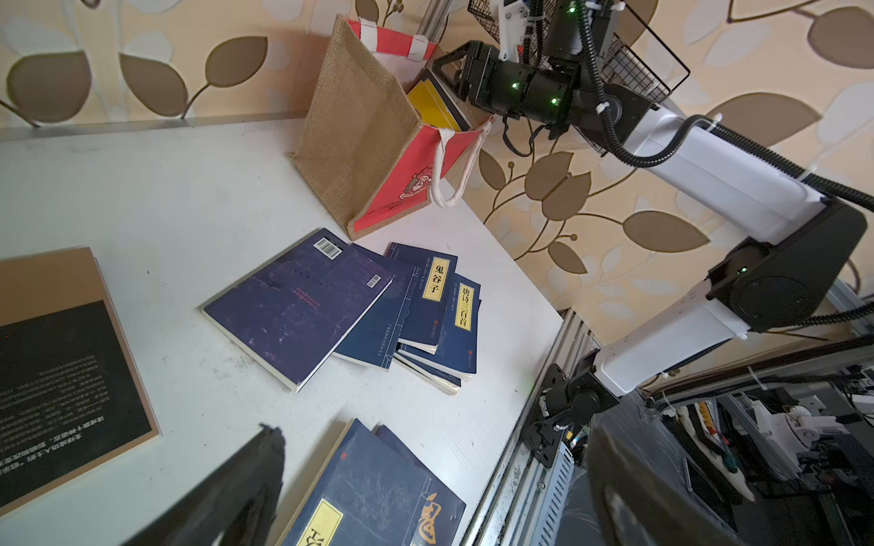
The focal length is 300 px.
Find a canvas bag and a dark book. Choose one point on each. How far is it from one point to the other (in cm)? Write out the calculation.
Canvas bag: at (371, 156), depth ≈ 45.9 cm
Dark book: at (420, 334), depth ≈ 46.0 cm
Offset across the image ≈ 26.3 cm
Depth offset = 46.0 - 45.9 = 0.1 cm
Total distance = √(offset across the image² + depth offset²) = √(26.3² + 0.1²) = 26.3 cm
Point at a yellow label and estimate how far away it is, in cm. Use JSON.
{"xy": [432, 294], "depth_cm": 51.1}
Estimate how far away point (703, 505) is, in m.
0.67
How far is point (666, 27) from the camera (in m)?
0.52
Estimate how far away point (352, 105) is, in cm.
44.4
